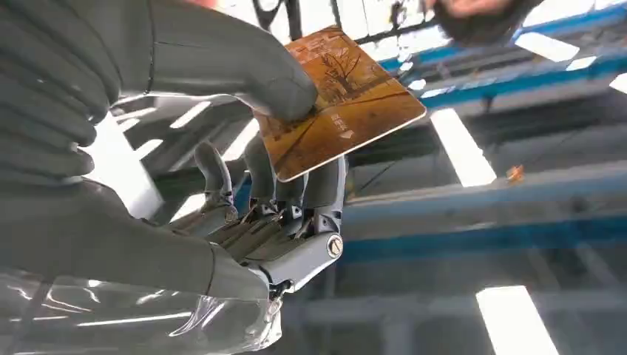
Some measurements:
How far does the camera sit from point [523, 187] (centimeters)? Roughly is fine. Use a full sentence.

The camera is separated from point [523, 187] by 216 centimeters.

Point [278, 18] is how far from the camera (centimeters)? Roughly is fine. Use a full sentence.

The estimated depth of point [278, 18] from the camera is 162 centimeters.

